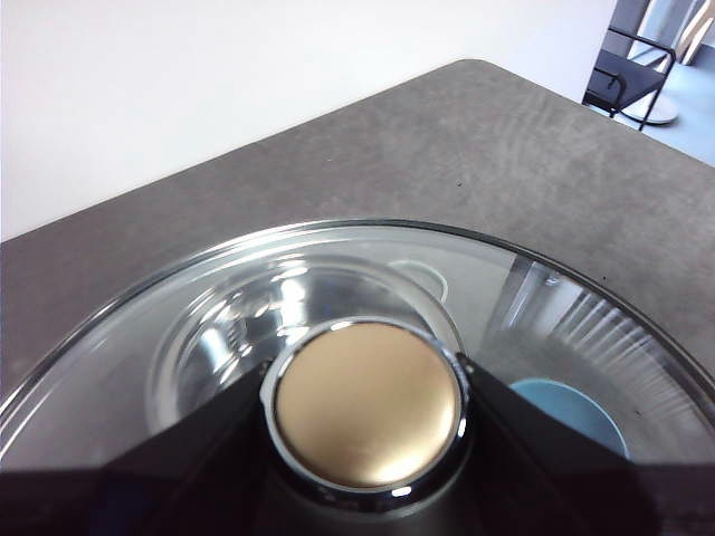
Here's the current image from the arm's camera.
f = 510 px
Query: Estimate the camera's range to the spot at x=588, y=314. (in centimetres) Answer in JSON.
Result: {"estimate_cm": 18.8}
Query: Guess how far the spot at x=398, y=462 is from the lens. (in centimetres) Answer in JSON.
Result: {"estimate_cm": 9.1}
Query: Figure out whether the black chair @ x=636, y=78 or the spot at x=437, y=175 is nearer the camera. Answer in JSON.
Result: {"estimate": "spot at x=437, y=175"}
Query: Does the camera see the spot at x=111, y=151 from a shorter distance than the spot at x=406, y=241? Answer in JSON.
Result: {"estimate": false}
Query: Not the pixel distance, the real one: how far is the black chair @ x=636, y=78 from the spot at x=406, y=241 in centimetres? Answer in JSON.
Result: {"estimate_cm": 193.7}
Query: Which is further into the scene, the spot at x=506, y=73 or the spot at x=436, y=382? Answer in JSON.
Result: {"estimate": "spot at x=506, y=73"}
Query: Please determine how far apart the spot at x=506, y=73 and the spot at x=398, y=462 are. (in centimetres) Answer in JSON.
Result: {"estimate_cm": 107.6}
